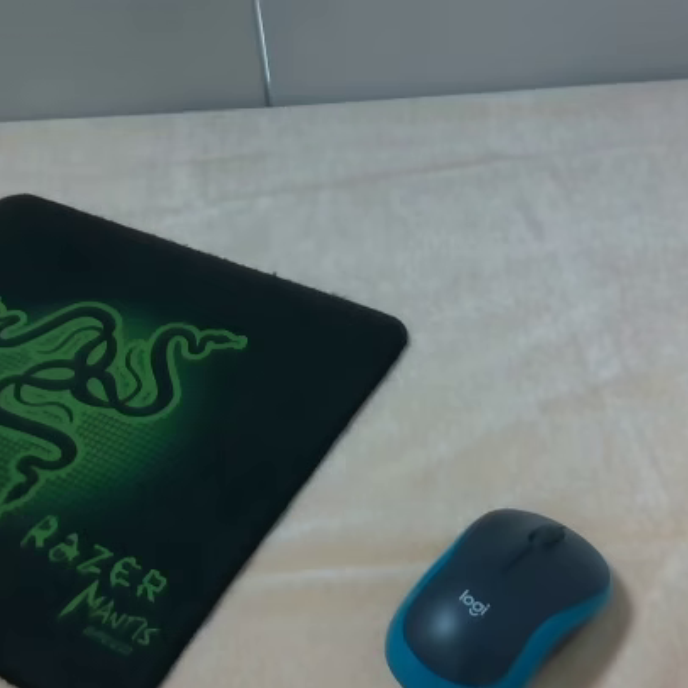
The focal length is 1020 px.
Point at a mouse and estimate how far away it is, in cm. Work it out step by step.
Location: (519, 583)
Edge pixels: (436, 561), (545, 660)
Span in pixels = √((545 − 436)² + (660 − 561)²) = 147 px
Physical span ≈ 5.3 cm
Distance from the camera = focal length × physical span / span in pixels = 1020 × 5.3 / 147 = 36.8 cm
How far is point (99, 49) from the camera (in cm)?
65.9
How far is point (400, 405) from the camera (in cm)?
49.1
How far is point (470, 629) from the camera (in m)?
0.366
